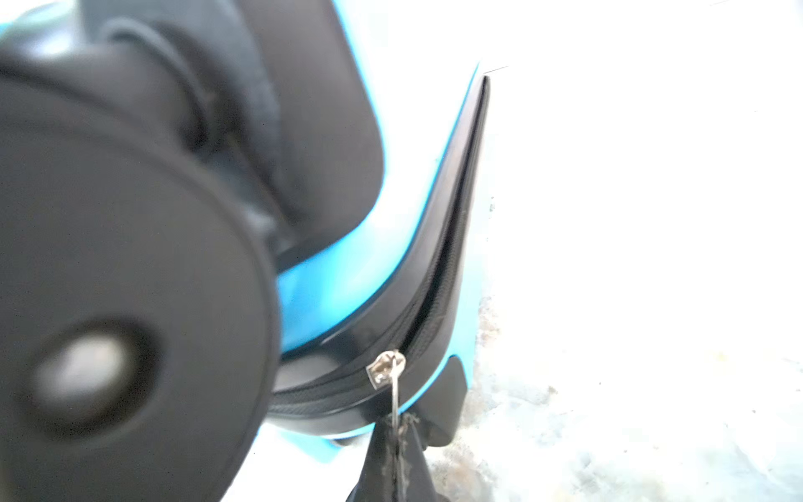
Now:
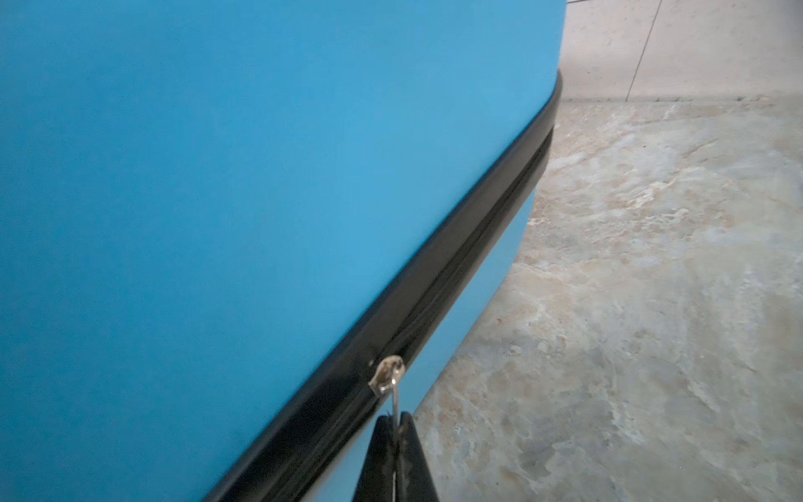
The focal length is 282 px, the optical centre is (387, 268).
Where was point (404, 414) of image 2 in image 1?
on the gripper
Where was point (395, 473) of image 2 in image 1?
on the gripper
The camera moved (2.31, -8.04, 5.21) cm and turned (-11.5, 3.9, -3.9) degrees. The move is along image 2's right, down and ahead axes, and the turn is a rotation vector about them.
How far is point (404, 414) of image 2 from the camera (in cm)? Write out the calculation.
In image 1: it moves with the camera, so can't triangulate
Depth ≈ 9.2 cm
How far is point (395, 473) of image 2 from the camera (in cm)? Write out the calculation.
In image 1: it moves with the camera, so can't triangulate
Depth ≈ 6.9 cm
